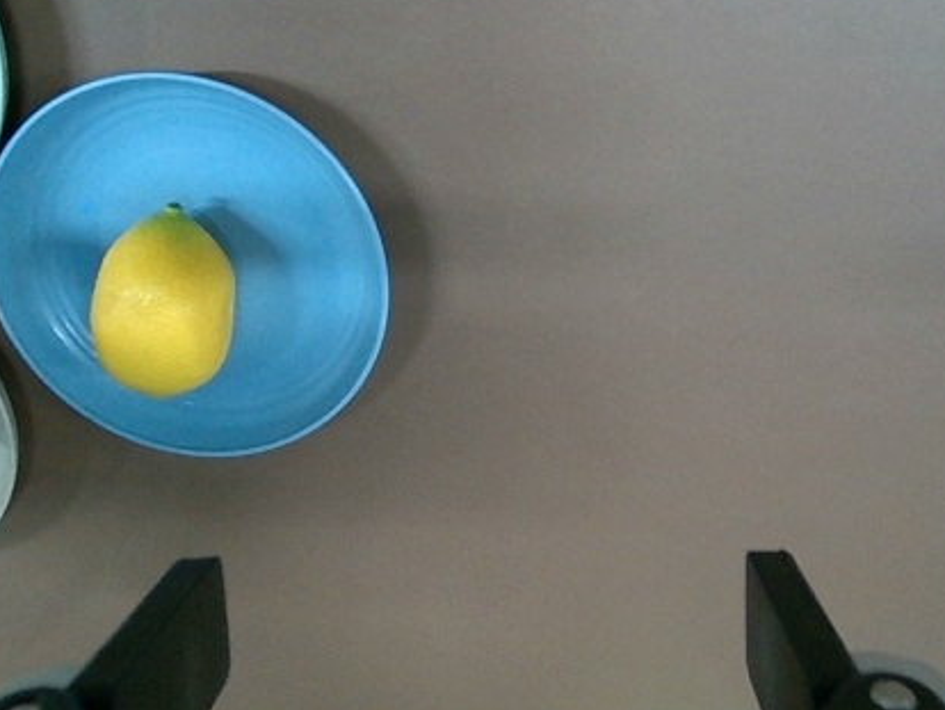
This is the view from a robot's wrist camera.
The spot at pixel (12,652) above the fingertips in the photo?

No.

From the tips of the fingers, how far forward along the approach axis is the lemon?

23.1 cm ahead.

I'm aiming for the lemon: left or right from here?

From what I can see, left.

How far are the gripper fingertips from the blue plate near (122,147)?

Roughly 33.5 cm.

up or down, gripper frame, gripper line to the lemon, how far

You need 0.4 cm up.

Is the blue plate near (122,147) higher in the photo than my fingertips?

Yes.

